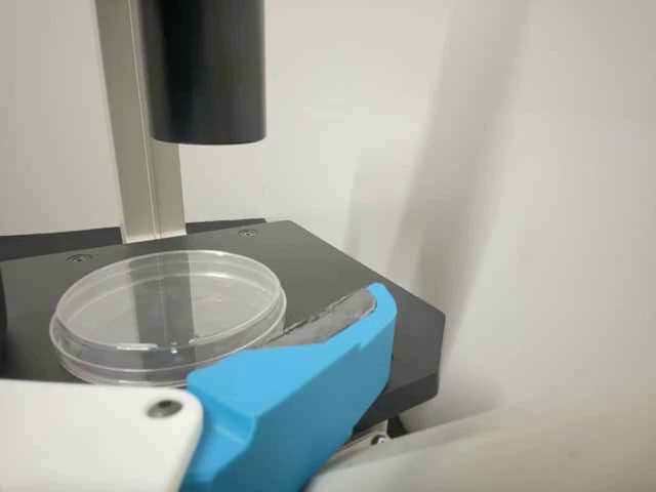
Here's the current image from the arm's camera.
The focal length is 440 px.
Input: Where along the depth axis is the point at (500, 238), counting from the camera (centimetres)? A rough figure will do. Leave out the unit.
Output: 36
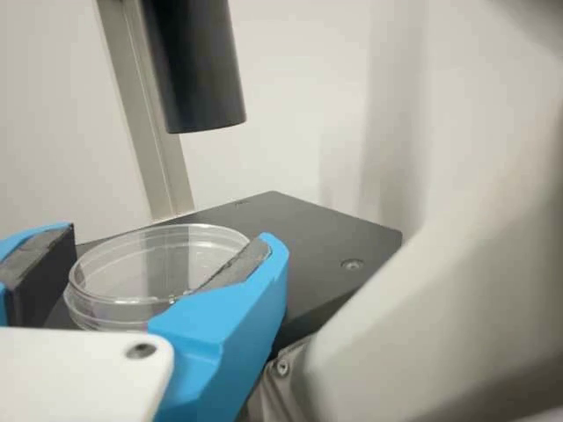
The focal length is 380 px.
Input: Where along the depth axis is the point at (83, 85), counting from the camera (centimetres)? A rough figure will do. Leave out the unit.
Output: 72
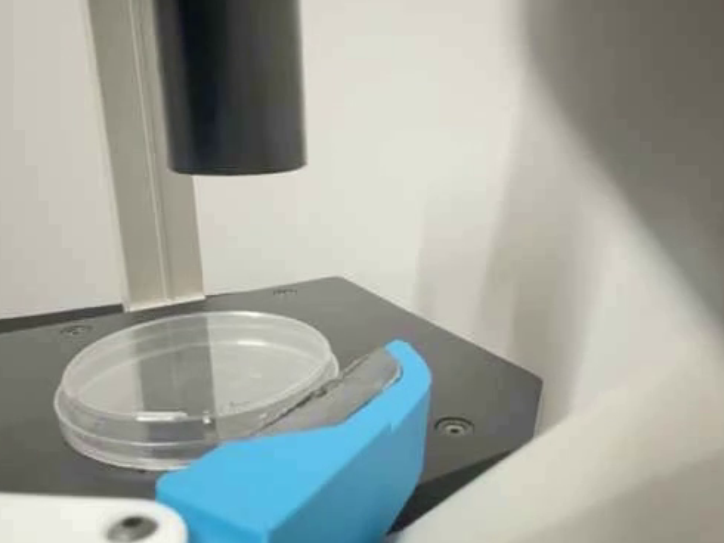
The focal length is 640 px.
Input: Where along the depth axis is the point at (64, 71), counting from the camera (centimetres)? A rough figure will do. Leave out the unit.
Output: 74
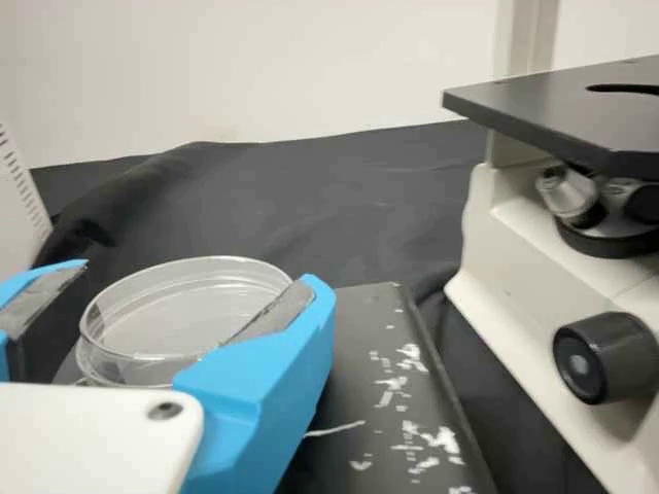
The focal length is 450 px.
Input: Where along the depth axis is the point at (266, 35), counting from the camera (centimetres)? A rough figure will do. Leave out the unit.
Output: 80
